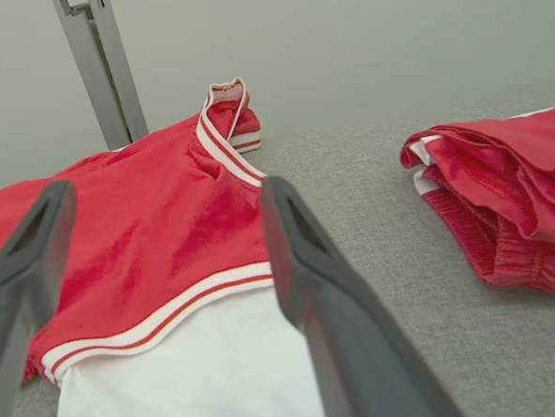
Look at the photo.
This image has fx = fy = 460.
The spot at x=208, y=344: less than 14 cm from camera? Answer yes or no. No
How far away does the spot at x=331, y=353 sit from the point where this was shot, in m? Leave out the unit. 0.079
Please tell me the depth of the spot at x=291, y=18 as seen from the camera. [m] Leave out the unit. 0.655
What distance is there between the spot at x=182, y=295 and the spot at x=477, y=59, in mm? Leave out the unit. 634
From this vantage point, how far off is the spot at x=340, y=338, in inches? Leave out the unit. 3.1
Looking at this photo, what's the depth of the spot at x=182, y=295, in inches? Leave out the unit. 10.1
